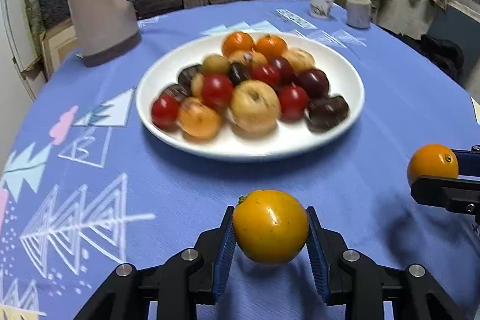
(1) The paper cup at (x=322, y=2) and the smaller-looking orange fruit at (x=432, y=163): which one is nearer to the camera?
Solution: The smaller-looking orange fruit
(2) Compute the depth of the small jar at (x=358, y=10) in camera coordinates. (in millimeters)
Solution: 443 mm
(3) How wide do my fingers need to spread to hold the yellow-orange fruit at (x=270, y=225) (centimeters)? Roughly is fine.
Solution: 4 cm
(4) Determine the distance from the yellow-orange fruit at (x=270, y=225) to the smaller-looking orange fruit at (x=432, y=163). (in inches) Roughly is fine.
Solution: 4 in
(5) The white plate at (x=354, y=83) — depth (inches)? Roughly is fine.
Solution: 9 in
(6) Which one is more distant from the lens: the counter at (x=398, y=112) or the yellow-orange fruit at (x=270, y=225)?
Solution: The counter
